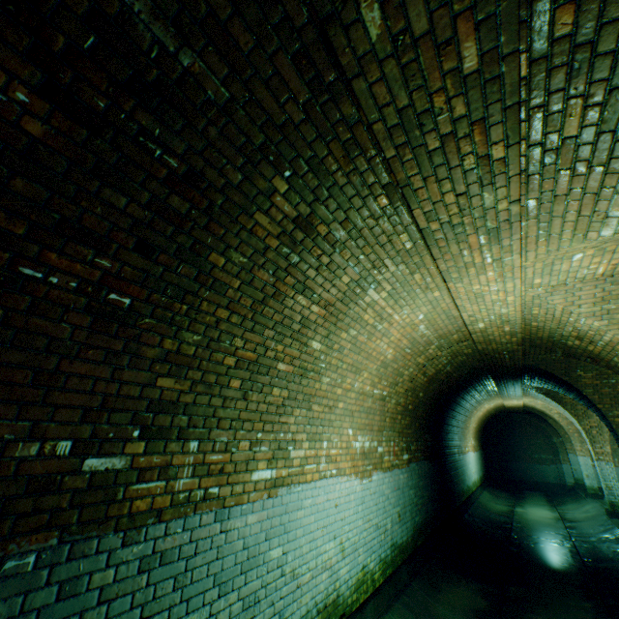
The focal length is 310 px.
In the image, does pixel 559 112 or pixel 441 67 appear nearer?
pixel 441 67

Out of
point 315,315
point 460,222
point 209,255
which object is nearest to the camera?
point 209,255

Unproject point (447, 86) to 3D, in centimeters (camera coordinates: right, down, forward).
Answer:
(78, -126, 175)

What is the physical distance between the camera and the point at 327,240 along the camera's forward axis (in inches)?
114

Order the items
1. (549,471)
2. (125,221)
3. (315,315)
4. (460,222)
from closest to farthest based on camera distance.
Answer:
(125,221) < (460,222) < (315,315) < (549,471)

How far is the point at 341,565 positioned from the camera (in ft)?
13.6

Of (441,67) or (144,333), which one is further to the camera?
(144,333)

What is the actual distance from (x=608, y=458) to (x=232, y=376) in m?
15.5

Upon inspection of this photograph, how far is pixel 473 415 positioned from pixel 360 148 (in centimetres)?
1654

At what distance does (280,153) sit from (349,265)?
1454 mm

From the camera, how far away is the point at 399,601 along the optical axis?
4984 millimetres

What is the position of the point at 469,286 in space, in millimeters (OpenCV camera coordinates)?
(2079, -295, 4020)

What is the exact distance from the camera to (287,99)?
1859 millimetres

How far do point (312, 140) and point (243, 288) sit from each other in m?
1.28

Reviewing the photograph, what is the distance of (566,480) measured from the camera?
1888 cm

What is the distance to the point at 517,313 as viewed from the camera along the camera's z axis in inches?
190

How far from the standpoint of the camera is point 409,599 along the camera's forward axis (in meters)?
5.14

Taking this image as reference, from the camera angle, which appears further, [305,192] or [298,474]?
[298,474]

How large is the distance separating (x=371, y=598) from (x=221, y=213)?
5653 mm

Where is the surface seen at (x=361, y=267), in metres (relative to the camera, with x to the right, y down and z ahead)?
(0.57, -0.46, 3.39)

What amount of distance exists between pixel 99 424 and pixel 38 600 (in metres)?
0.89

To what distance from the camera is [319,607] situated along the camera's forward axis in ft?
11.9

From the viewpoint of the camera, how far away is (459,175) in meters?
2.33
